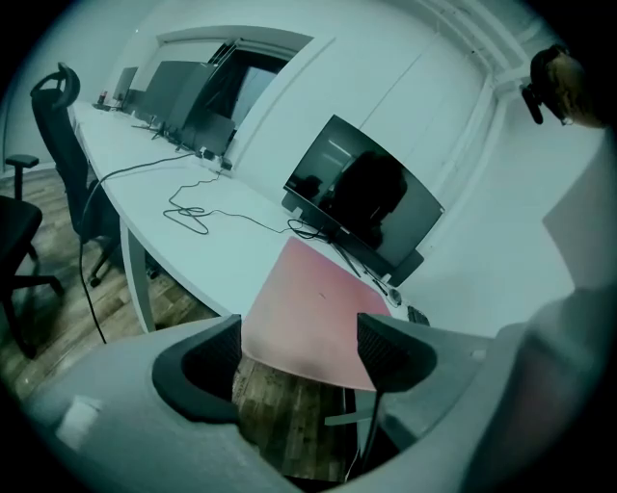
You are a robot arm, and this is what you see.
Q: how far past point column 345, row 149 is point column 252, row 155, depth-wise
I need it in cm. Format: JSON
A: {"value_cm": 23.1}
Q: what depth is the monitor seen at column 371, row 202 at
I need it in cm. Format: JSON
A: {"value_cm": 54.4}
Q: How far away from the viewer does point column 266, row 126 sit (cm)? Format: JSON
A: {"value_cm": 66.6}
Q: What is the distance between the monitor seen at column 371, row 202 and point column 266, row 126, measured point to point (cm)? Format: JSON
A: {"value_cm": 70.1}
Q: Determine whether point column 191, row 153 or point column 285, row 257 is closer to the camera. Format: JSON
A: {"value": "point column 285, row 257"}
